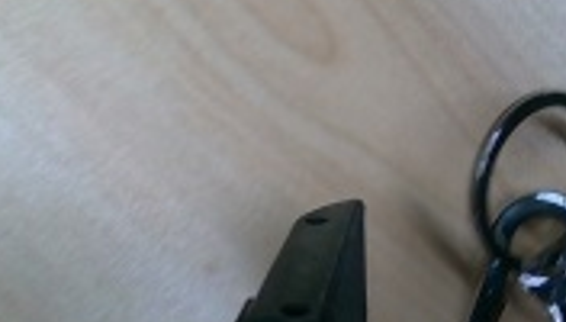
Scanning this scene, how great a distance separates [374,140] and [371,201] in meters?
0.01

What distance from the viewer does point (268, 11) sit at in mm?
119

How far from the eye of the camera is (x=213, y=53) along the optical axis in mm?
121

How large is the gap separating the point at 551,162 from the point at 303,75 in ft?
0.15

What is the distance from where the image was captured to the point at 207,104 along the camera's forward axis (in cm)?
12.1

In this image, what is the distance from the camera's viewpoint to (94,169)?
123 millimetres

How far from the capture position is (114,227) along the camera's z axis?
0.12m

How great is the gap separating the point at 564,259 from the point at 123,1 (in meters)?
0.08

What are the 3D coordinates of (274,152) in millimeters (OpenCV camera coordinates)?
(-1, -1, 120)

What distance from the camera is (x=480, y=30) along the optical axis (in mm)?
116

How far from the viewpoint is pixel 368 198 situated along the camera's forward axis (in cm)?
11.8

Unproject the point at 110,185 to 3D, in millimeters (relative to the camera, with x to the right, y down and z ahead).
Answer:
(-27, 4, 123)

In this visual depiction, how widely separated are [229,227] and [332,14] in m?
0.04

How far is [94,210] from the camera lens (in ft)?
0.40

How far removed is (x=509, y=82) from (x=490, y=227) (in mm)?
25

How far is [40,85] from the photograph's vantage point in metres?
0.12

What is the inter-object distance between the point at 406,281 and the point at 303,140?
0.03 meters

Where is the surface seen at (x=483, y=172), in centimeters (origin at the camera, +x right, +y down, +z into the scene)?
(3.4, 0.2, 11.4)
